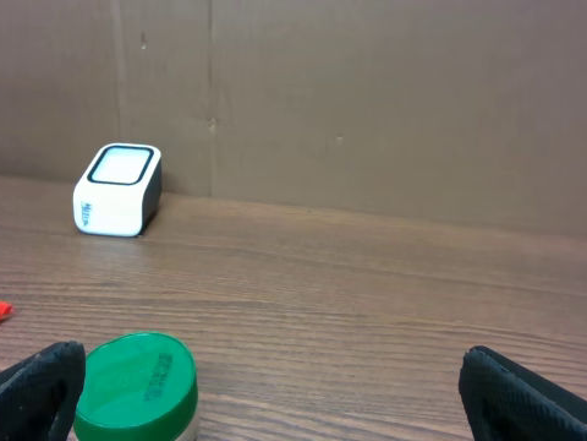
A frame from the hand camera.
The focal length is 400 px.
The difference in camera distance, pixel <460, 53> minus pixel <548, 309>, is 0.085 m.
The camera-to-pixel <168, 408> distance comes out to 0.195 m.
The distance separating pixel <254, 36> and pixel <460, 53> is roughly 0.274 m.
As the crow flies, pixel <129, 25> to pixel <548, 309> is 0.640 m.
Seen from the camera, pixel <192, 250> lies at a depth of 0.488 m.
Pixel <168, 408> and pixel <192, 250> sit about 0.305 m from each other.
